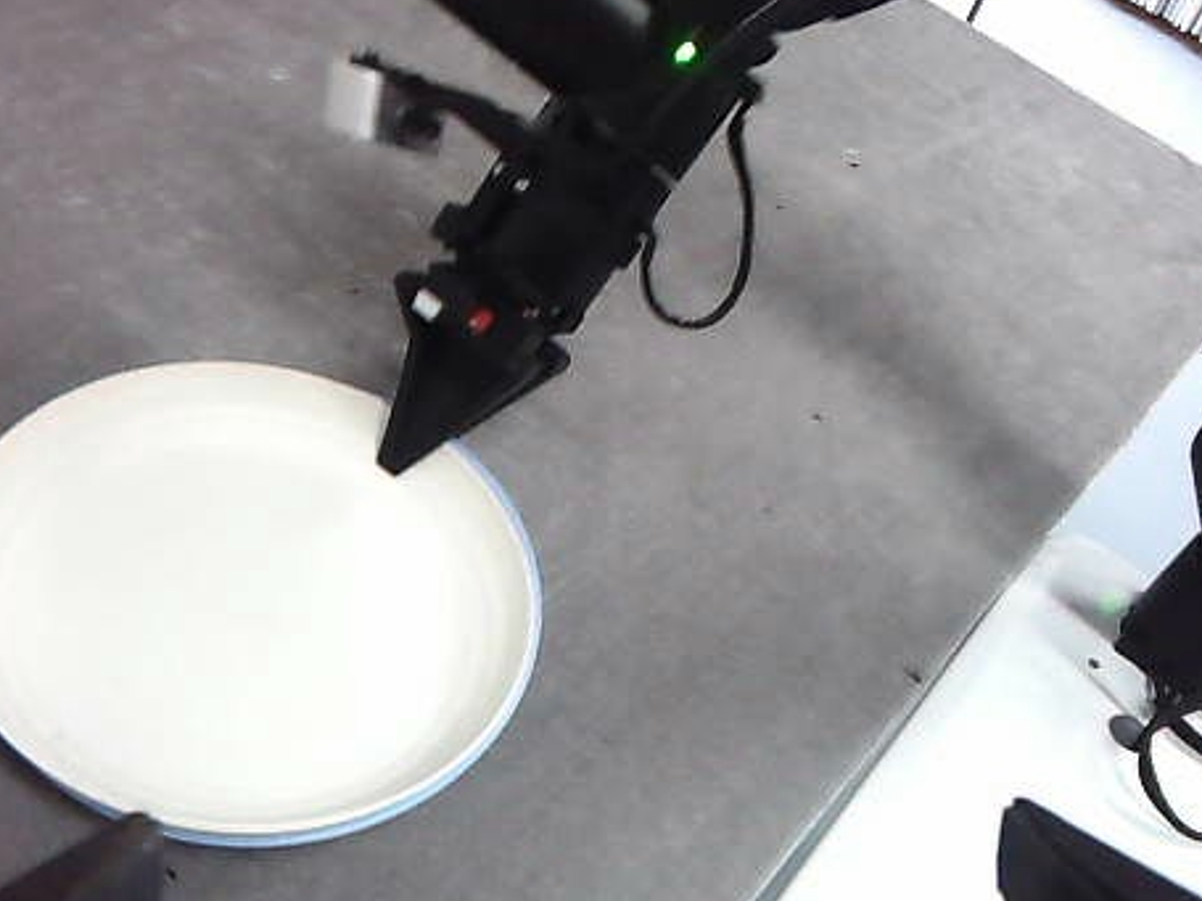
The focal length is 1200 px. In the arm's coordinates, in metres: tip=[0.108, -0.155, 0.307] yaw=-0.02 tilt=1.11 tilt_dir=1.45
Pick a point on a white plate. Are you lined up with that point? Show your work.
White plate: at (223, 590)
Where the gripper would land, going straight down: below the image
Gap right in the image ≈ -0.092 m
Gap up in the image ≈ 0.248 m
Image right, in the arm's axes = (cos(yaw), sin(yaw)) = (cos(-0.02), sin(-0.02)) = (1.000, -0.020)
Image up, in the arm's axes = (-sin(yaw), cos(yaw)) = (0.020, 1.000)
Move = gap right * image right + gap up * image up = -0.092 * (1.000, -0.020) + 0.248 * (0.020, 1.000) = (-0.087, 0.250) m
Goal = tip + move = (0.108, -0.155) + (-0.087, 0.250) = (0.021, 0.095) m
Length of the move = sqrt((-0.087)^2 + 0.250^2) = 0.265 m
Lined up (within 0.02 m)? 0.265 >= 0.02, so no
